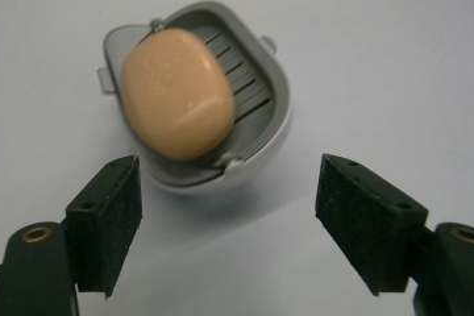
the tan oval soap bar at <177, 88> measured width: 2 inches
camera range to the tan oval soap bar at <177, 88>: 5 inches
